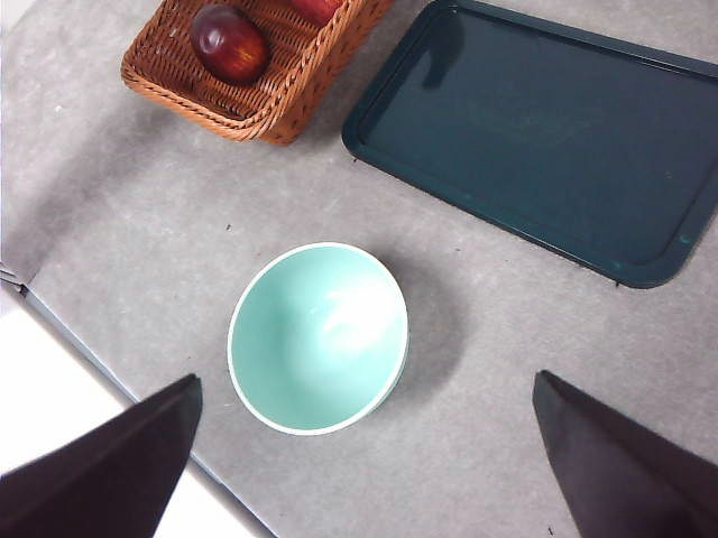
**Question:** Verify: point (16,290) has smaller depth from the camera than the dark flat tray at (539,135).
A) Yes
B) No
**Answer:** B) No

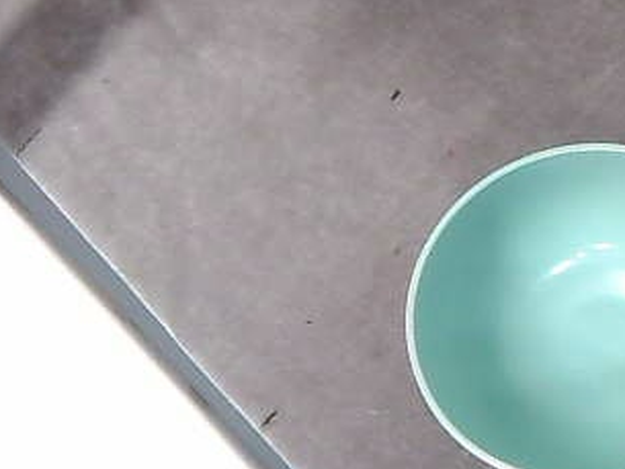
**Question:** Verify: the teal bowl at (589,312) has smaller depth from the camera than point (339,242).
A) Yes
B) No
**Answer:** A) Yes

